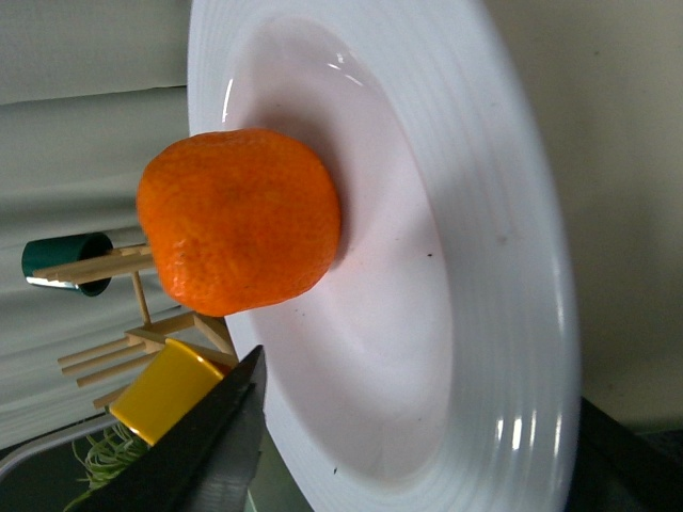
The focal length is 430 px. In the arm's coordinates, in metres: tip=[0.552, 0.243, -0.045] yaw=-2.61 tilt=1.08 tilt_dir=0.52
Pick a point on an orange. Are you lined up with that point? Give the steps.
Orange: at (237, 219)
Where the gripper would land if lowered vertically: (375, 356)
Error right in the image ≈ -0.052 m
Error up in the image ≈ 0.018 m
Image right, in the arm's axes = (cos(yaw), sin(yaw)) = (cos(-2.61), sin(-2.61)) = (-0.862, -0.507)
Image up, in the arm's axes = (-sin(yaw), cos(yaw)) = (0.507, -0.862)
Move = error right * image right + error up * image up = -0.052 * (-0.862, -0.507) + 0.018 * (0.507, -0.862) = (0.054, 0.011) m
New position = tip + move = (0.552, 0.243) + (0.054, 0.011) = (0.606, 0.254) m
Distance to move = sqrt(0.054^2 + 0.011^2) = 0.055 m
Lined up (within 0.02 m)? 0.055 >= 0.02, so no
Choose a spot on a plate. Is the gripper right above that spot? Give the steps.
Plate: at (512, 268)
Where the gripper would land if lowered vertically: (375, 356)
Error right in the image ≈ 0.025 m
Error up in the image ≈ 0.036 m
Image right, in the arm's axes = (cos(yaw), sin(yaw)) = (cos(-2.61), sin(-2.61)) = (-0.862, -0.507)
Image up, in the arm's axes = (-sin(yaw), cos(yaw)) = (0.507, -0.862)
Move = error right * image right + error up * image up = 0.025 * (-0.862, -0.507) + 0.036 * (0.507, -0.862) = (-0.003, -0.044) m
New position = tip + move = (0.552, 0.243) + (-0.003, -0.044) = (0.549, 0.199) m
Distance to move = sqrt((-0.003)^2 + (-0.044)^2) = 0.044 m
Lined up (within 0.02 m)? 0.044 >= 0.02, so no
